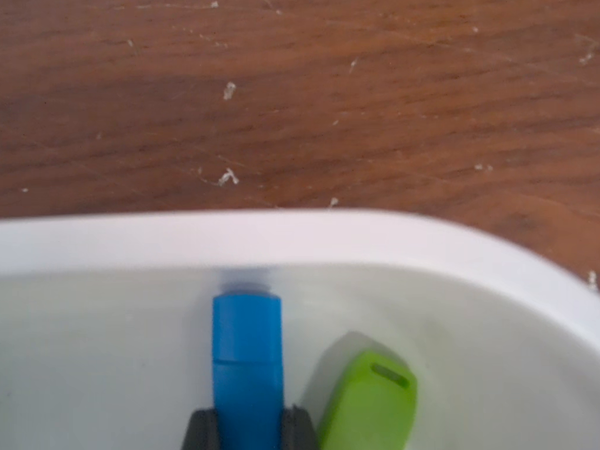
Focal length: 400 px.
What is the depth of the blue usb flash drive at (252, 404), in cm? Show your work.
True size ≈ 1.5 cm
Edges: (215, 404), (282, 404)
Apparent size = 282 − 215 = 67 px
Depth = focal length × true size / apparent size = 400 × 1.5 / 67 = 9.0 cm
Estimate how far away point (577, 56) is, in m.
0.12
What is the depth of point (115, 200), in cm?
10.7
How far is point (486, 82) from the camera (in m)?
0.12
